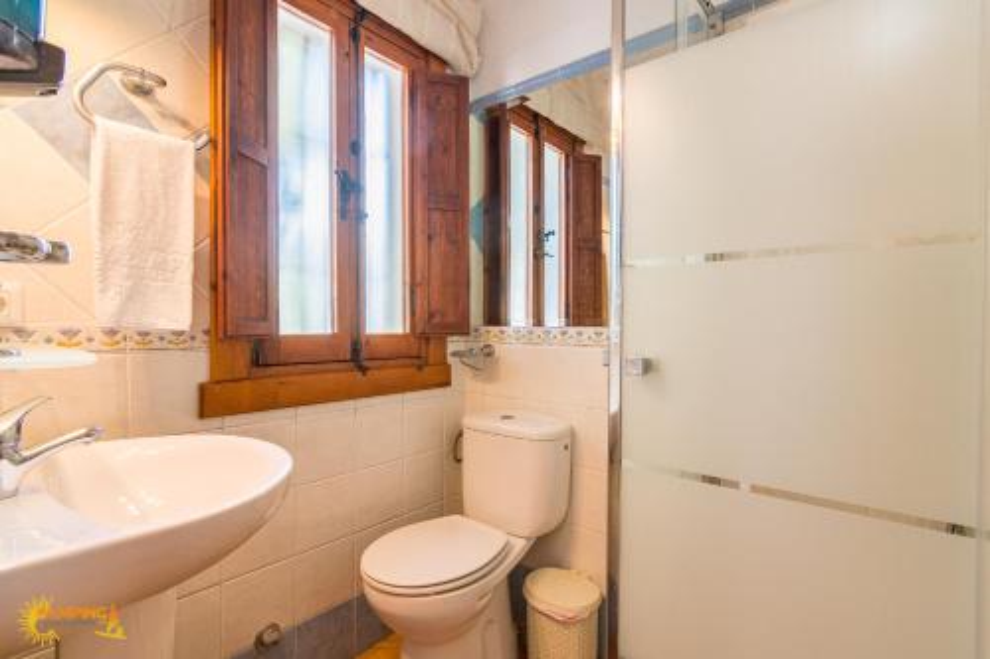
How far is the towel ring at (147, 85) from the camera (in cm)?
97.3
